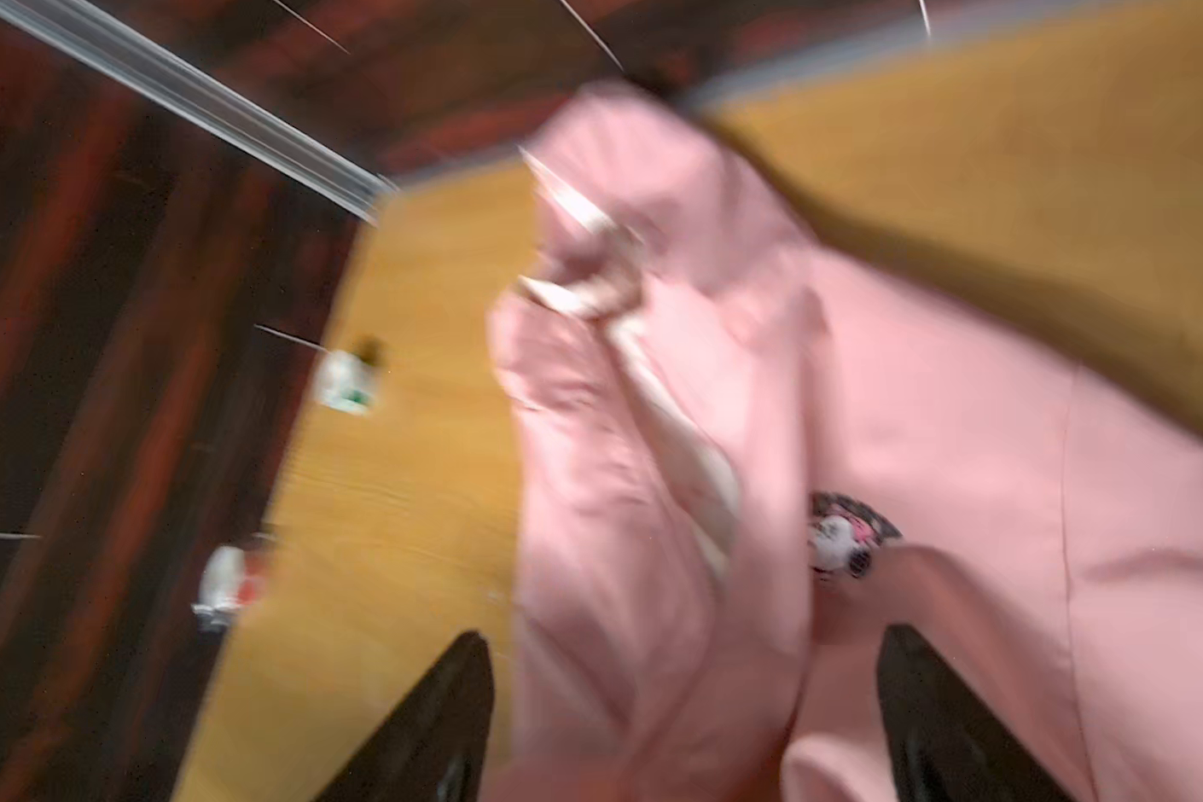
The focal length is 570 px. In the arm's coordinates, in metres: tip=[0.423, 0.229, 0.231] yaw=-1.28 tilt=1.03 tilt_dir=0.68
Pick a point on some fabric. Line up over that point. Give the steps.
Fabric: pixel (743, 389)
Going straight down, the gripper lands at: (926, 640)
Offset right in the picture ≈ -0.066 m
Offset up in the picture ≈ 0.115 m
Picture right, in the arm's axes = (cos(yaw), sin(yaw)) = (cos(-1.28), sin(-1.28)) = (0.287, -0.958)
Picture up, in the arm's axes = (-sin(yaw), cos(yaw)) = (0.958, 0.287)
Move = offset right * picture right + offset up * picture up = -0.066 * (0.287, -0.958) + 0.115 * (0.958, 0.287) = (0.091, 0.096) m
New position = tip + move = (0.423, 0.229) + (0.091, 0.096) = (0.514, 0.325) m
Length of the move = sqrt(0.091^2 + 0.096^2) = 0.132 m
Lined up to begin with (within 0.02 m)? 0.132 >= 0.02, so no
